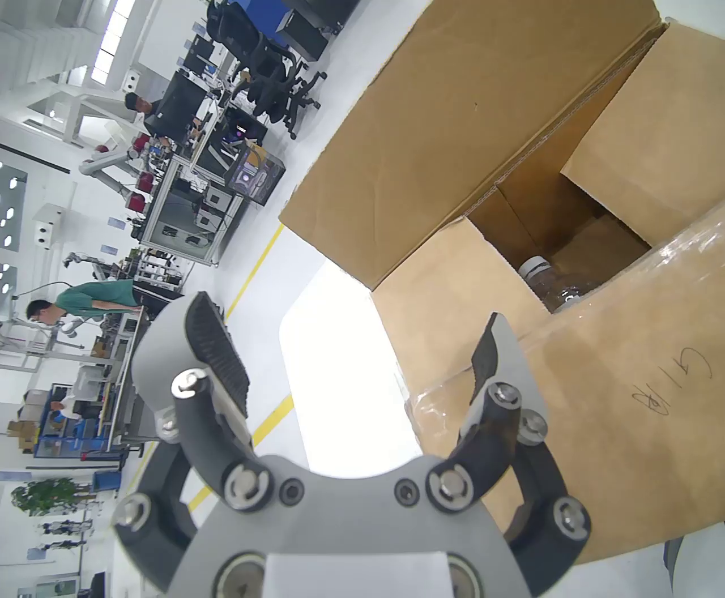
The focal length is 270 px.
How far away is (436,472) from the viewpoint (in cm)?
6.2

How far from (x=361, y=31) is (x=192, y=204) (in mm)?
2642

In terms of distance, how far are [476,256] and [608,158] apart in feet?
0.401

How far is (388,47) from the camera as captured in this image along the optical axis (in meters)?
1.933

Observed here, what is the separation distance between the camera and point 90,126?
4.862 m

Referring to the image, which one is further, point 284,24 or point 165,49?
point 165,49

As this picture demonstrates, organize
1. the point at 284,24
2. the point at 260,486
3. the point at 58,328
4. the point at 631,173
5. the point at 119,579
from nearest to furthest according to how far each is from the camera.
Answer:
1. the point at 260,486
2. the point at 631,173
3. the point at 119,579
4. the point at 284,24
5. the point at 58,328

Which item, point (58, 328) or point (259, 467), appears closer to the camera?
point (259, 467)

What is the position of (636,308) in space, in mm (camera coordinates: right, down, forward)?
(149, 3, 133)

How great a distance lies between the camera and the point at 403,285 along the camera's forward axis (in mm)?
262

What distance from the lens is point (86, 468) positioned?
14.282 feet

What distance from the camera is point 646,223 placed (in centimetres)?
17.3

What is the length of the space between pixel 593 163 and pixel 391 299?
19.9 centimetres

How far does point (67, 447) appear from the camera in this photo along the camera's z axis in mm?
4092

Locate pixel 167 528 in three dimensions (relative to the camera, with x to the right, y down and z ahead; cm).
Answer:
(-4.8, 5.9, 6.5)

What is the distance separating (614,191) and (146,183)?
445.9 cm

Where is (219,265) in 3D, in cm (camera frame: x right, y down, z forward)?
(-173.4, -47.8, 347.1)

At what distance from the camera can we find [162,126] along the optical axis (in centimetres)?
260.9

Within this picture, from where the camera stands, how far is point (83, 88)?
4662 mm

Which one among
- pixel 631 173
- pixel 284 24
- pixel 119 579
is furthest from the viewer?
pixel 284 24

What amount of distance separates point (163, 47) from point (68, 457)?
7478 mm

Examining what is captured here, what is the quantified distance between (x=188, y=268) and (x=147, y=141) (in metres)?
2.423

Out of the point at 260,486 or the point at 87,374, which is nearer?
the point at 260,486
